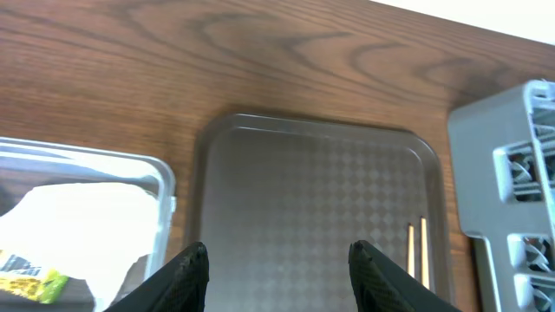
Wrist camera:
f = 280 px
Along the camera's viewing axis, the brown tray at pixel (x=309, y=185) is 320 mm out.
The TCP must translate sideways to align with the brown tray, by 34 mm right.
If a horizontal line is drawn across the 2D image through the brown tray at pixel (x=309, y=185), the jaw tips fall below it.
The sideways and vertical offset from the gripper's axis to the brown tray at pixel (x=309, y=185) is 34 mm right and 98 mm down.
